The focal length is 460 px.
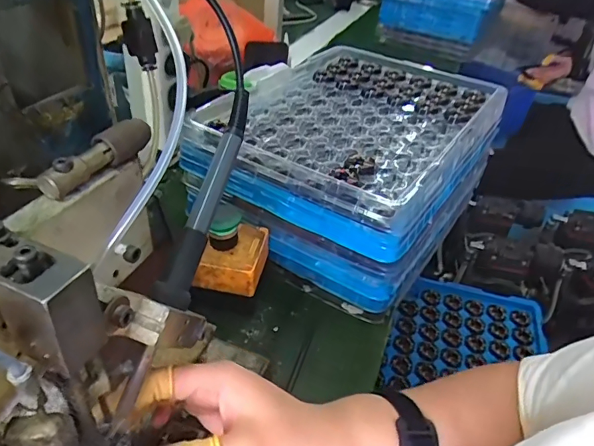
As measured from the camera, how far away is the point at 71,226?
0.19 meters

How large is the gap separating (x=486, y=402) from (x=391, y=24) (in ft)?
3.88

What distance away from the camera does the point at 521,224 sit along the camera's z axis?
3.379 ft

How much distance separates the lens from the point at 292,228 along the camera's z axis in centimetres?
47.8

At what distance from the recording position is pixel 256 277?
0.45 metres

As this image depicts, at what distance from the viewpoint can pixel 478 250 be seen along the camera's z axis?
920 millimetres

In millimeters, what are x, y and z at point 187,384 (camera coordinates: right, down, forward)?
(-64, 95, 273)

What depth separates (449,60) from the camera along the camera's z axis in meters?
1.25

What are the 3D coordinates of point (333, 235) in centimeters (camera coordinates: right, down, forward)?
(3.5, 1.2, 44.6)

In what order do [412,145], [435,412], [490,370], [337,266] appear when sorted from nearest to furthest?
[435,412], [490,370], [337,266], [412,145]

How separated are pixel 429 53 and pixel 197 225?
1.16 m

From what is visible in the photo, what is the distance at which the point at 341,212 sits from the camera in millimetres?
435

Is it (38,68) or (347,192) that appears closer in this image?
(38,68)

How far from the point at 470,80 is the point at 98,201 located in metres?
0.59

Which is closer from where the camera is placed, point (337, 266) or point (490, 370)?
point (490, 370)

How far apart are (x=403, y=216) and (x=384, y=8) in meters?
1.04

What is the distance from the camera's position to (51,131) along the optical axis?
248mm

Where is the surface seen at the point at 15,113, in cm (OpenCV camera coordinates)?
(-13.8, -5.4, 22.7)

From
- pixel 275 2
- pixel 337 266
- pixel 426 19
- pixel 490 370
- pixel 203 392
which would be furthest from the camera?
pixel 426 19

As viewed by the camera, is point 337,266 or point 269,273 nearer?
point 337,266

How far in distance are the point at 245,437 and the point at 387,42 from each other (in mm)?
1260

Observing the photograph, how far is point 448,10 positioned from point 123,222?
1202mm

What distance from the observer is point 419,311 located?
0.80 metres
